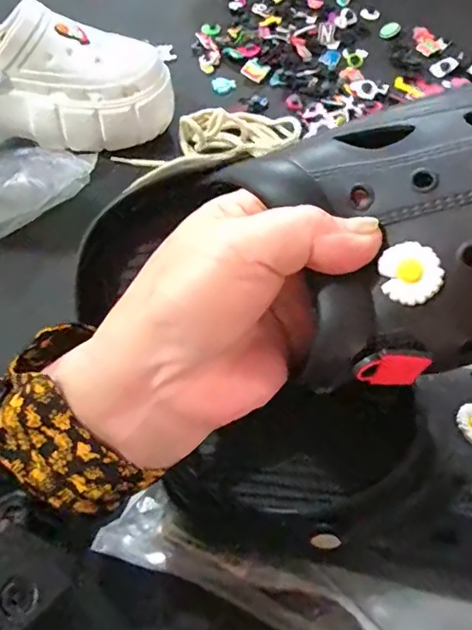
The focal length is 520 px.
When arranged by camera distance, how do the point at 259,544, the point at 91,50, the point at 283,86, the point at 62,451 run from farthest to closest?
the point at 283,86 → the point at 91,50 → the point at 259,544 → the point at 62,451

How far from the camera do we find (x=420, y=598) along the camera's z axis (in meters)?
0.314

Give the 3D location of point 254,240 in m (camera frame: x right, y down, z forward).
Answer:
(0.006, -0.024, 0.167)

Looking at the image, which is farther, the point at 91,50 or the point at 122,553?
the point at 91,50

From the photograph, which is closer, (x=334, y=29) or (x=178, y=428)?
(x=178, y=428)

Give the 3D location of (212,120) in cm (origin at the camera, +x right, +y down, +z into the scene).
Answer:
(-2.3, -19.1, 49.2)

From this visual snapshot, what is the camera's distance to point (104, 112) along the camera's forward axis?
474 mm

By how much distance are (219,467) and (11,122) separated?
390mm

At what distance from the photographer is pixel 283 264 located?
0.172 m

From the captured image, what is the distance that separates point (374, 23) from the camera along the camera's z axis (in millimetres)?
656

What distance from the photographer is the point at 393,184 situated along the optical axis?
184 millimetres

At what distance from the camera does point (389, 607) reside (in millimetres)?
313

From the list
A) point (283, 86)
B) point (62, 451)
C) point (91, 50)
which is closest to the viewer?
point (62, 451)

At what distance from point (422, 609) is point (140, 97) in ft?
1.449

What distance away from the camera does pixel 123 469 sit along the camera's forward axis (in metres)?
0.199

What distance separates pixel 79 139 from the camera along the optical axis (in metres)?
0.495

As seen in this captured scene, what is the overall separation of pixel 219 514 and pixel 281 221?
21.7cm

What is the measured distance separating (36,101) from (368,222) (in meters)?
0.419

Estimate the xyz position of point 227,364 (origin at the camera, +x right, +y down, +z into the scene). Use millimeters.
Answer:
(-3, 16, 180)

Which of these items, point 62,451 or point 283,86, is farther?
point 283,86

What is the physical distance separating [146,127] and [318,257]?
1.226 feet

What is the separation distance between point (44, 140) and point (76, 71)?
3.20 inches

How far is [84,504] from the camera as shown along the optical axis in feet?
0.691
